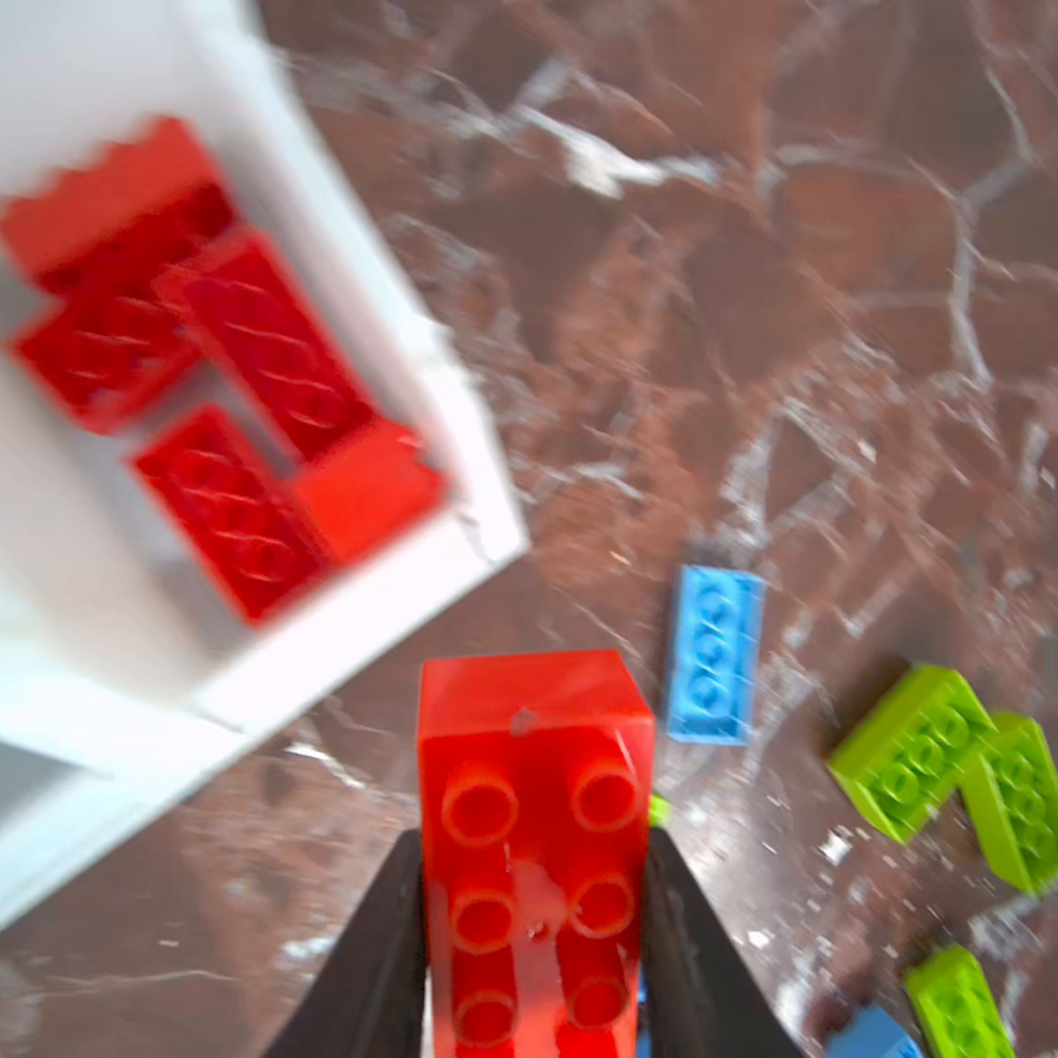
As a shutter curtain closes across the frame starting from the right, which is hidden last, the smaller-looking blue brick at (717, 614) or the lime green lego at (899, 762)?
The smaller-looking blue brick

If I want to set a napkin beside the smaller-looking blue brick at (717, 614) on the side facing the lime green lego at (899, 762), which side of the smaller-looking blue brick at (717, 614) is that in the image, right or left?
Right

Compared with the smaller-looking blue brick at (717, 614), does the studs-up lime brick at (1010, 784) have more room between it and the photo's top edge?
Yes

